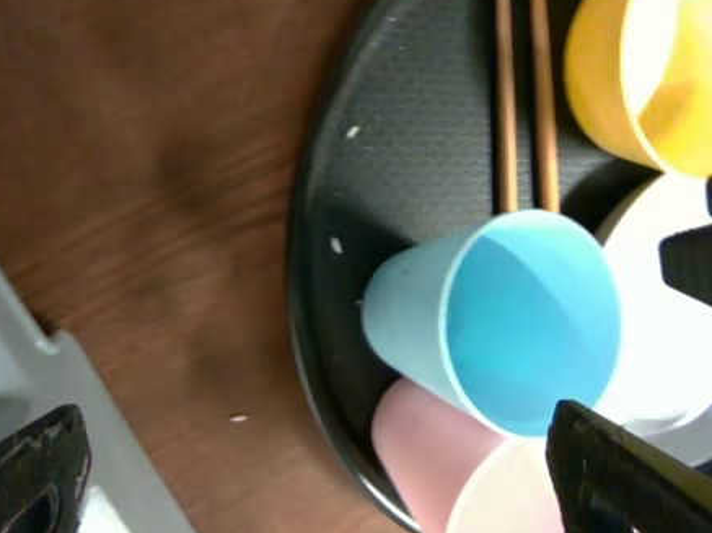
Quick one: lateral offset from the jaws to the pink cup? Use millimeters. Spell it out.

Fifty-two millimetres right

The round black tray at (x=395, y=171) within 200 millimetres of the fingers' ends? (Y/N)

Y

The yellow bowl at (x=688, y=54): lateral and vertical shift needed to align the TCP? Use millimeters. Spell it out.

One hundred ninety-eight millimetres right; forty-one millimetres up

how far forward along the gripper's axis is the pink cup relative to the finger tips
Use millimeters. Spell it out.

Fifty-seven millimetres

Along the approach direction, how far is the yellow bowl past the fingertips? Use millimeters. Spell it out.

Two hundred twenty-nine millimetres

